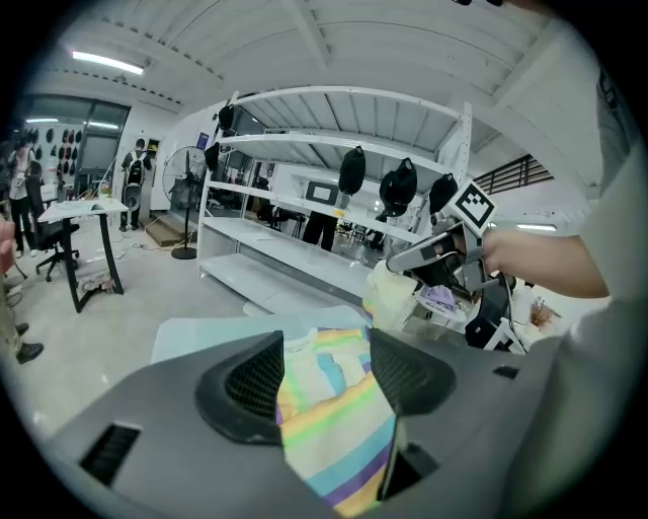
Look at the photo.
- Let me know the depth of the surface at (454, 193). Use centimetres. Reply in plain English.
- 58.3 centimetres from the camera.
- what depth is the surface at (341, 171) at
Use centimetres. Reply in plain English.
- I'd estimate 77.0 centimetres.
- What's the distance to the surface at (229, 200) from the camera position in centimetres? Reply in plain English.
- Roughly 467.0 centimetres.
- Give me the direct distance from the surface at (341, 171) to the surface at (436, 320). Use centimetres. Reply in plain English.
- Just about 177.9 centimetres.
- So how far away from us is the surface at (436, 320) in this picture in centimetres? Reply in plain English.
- About 141.5 centimetres.
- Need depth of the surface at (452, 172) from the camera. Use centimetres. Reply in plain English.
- Estimated at 62.2 centimetres.
